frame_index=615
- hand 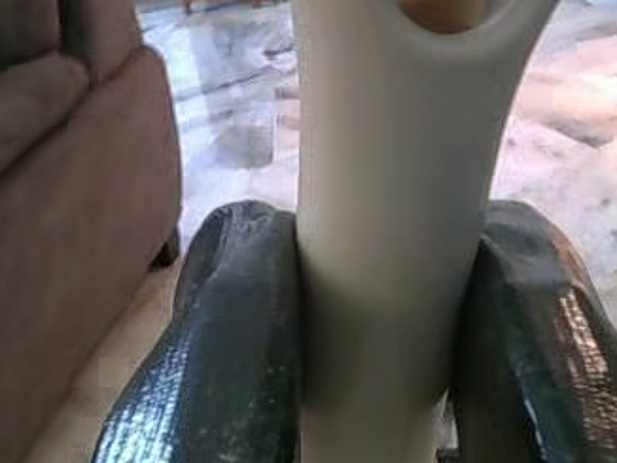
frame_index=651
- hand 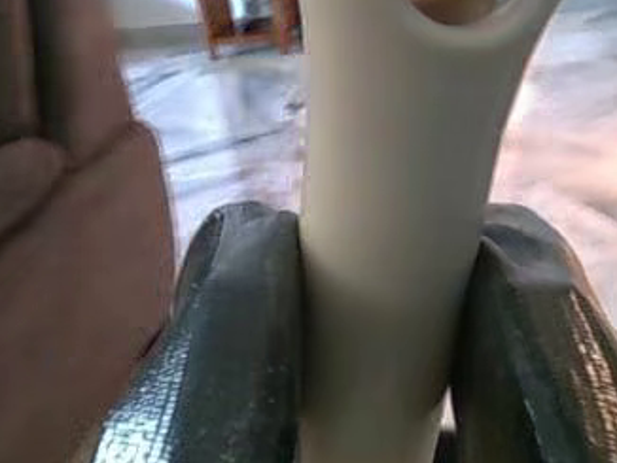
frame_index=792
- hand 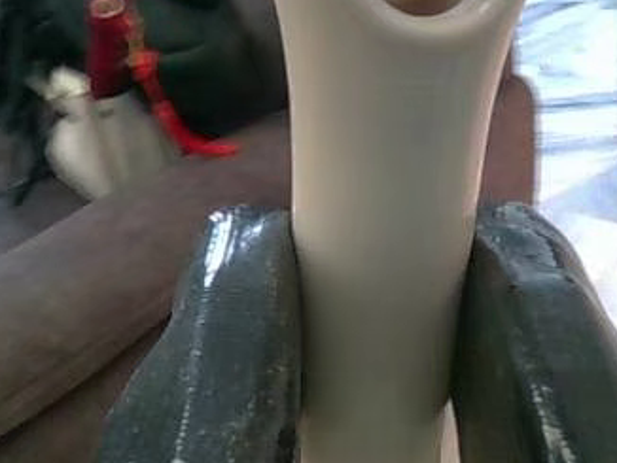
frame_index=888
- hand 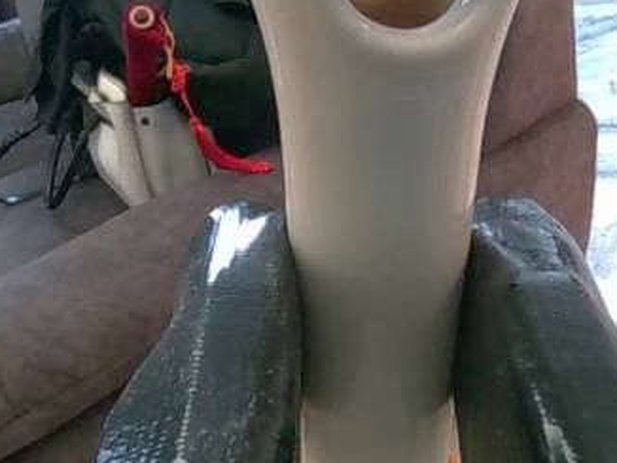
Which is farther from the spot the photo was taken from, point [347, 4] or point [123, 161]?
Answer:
point [123, 161]
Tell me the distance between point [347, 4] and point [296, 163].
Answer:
approx. 0.7 inches
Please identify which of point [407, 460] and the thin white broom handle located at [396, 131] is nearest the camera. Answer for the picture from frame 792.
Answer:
the thin white broom handle located at [396, 131]
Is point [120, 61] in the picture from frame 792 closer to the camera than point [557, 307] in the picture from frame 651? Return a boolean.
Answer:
false
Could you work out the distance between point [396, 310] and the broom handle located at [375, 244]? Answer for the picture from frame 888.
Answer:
approx. 0.4 inches
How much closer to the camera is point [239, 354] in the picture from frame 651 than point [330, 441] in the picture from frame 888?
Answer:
1.2 inches
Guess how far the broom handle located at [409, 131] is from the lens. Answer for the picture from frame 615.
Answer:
approx. 2.7 inches
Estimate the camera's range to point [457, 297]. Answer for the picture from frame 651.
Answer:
approx. 3.3 inches
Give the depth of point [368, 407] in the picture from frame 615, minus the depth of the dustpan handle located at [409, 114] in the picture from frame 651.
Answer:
0.8 inches
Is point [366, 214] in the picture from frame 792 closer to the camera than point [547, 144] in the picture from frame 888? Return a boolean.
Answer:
true
